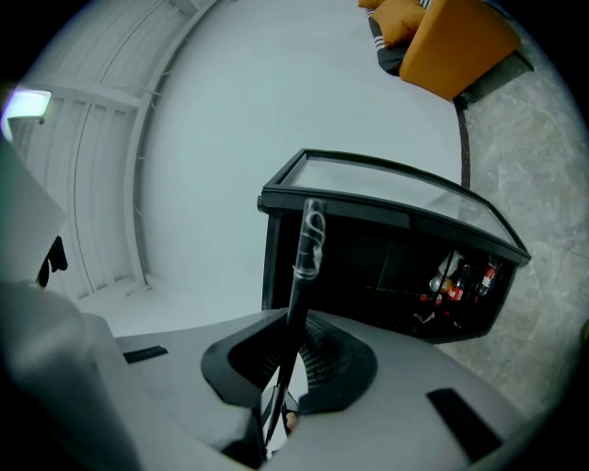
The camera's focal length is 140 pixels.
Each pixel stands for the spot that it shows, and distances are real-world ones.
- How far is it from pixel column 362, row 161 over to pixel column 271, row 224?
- roughly 41.3 centimeters
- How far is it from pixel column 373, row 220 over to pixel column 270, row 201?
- roughly 20.9 centimeters
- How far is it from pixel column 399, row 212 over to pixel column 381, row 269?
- roughly 43.8 centimeters
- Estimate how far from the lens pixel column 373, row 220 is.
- I'd say 24.2 centimeters.
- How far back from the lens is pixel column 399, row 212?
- 22.1 centimeters, roughly.
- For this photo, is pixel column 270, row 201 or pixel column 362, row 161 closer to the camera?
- Pixel column 270, row 201 is nearer the lens.
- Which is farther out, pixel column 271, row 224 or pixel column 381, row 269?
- Pixel column 381, row 269 is deeper.
